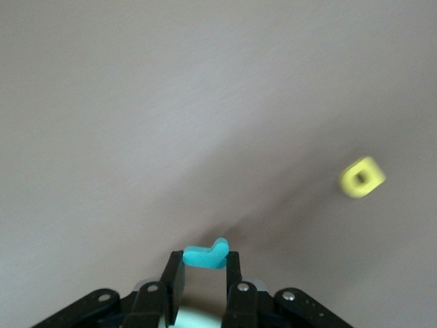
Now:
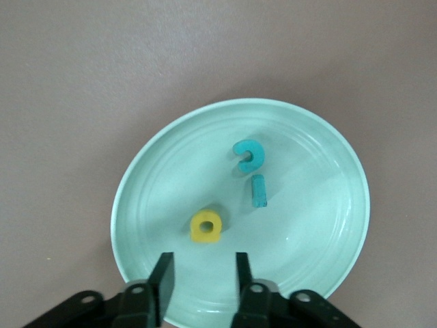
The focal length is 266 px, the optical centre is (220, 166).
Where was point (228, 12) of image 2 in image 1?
[148, 223]
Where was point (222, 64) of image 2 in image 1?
[145, 262]
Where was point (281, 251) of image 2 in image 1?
out of view
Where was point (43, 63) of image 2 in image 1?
[10, 262]
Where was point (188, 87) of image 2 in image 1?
[118, 279]
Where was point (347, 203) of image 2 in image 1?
out of view
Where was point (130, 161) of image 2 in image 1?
out of view
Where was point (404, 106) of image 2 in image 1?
[327, 295]
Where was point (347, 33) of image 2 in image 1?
[256, 235]
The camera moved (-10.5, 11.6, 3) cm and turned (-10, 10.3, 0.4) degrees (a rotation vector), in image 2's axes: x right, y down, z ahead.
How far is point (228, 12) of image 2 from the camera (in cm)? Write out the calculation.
Same point in image 1: (148, 223)
Lens distortion: small
With the camera's turn undone = (148, 223) rotated by (10, -10.3, -0.4) degrees = (96, 179)
Disparity in y = 179 − 12 = 167 px
Pixels from centre = 179 − 166 = 13 px
Depth = (focal length × move down − pixels from centre × move ahead) ÷ disparity = (266 × 11.6 − 13 × 3) ÷ 167 = (3085.6 − 39) ÷ 167 = 3046.6 ÷ 167 = 18.2 cm
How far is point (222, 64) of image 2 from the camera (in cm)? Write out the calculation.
Same point in image 1: (145, 262)
Lens distortion: small
With the camera's turn undone = (145, 262) rotated by (10, -10.3, -0.4) degrees = (96, 217)
Disparity in y = 217 − 64 = 153 px
Pixels from centre = 217 − 166 = 51 px
Depth = (focal length × move down − pixels from centre × move ahead) ÷ disparity = (266 × 11.6 − 51 × 3) ÷ 153 = (3085.6 − 153) ÷ 153 = 2932.6 ÷ 153 = 19.2 cm
